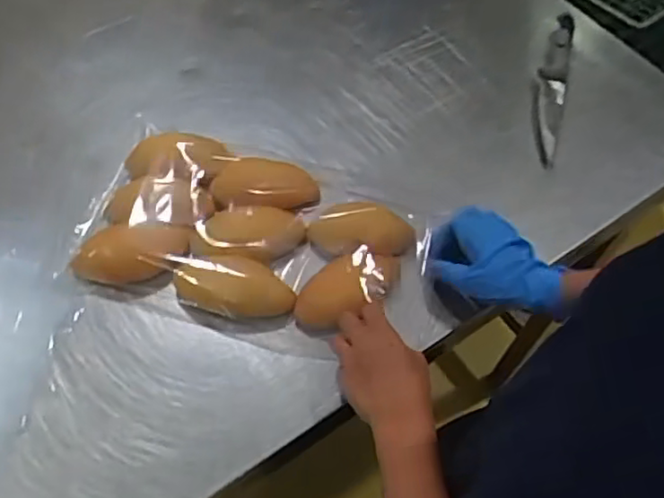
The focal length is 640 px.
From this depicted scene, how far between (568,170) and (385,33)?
30.8cm

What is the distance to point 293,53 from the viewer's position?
84.0cm

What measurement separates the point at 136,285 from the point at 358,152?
0.966ft

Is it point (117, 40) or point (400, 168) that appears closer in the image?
point (400, 168)

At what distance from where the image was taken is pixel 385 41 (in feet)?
2.81

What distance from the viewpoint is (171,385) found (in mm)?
608

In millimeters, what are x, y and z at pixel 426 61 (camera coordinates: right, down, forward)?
(124, -246, 838)

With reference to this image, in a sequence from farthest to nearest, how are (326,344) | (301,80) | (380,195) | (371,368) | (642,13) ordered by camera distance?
(642,13), (301,80), (380,195), (326,344), (371,368)

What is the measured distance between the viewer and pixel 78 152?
798 mm

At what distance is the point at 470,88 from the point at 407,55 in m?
0.10

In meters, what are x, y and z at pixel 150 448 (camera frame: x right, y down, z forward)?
(-0.164, 0.179, 0.577)

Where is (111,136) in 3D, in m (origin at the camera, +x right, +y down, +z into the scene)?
(-0.272, -0.138, 0.790)

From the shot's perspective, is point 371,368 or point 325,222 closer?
point 371,368

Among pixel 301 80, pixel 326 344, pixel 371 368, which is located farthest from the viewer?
pixel 301 80

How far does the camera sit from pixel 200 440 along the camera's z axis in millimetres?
584

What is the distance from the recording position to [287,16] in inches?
34.45

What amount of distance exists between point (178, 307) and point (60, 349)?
116 millimetres

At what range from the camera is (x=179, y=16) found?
0.89 metres

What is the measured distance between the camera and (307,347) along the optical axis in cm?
62.2

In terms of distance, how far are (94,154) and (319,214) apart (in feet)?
1.07

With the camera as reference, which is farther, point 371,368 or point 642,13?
point 642,13

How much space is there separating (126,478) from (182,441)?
5.6 centimetres

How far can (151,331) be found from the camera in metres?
0.63
